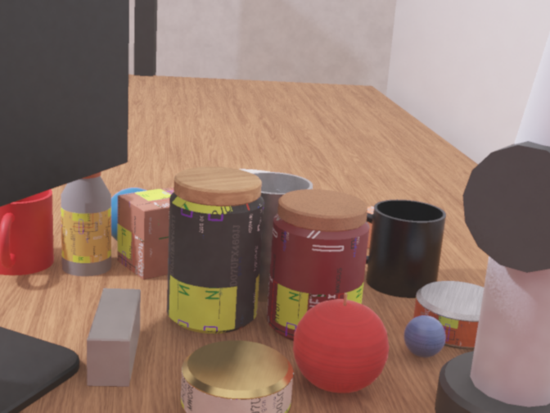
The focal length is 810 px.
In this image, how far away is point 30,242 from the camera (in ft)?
2.726

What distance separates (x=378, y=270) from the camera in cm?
84.9

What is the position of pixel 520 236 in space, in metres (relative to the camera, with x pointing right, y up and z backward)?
(0.164, -0.020, -0.540)

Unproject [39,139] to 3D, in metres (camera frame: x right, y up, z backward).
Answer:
(-0.197, 0.056, -0.683)

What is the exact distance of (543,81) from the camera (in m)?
0.529

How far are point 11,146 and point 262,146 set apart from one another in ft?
2.624

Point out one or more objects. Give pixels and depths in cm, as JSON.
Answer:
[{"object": "block", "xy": [114, 338], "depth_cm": 63.0}, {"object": "jar", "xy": [214, 249], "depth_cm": 70.8}, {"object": "can", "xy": [236, 379], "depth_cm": 59.6}, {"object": "mug", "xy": [404, 247], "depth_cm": 82.6}]

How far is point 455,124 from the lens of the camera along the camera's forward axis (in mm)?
1650

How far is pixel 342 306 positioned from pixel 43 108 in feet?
0.974

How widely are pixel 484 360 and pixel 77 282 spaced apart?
42.6cm

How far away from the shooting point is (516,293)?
56.6 centimetres

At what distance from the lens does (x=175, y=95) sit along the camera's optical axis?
182.9cm

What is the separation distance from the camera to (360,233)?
0.709m

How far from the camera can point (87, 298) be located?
2.603 ft

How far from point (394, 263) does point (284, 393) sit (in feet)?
0.896

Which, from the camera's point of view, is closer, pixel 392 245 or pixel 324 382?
pixel 324 382
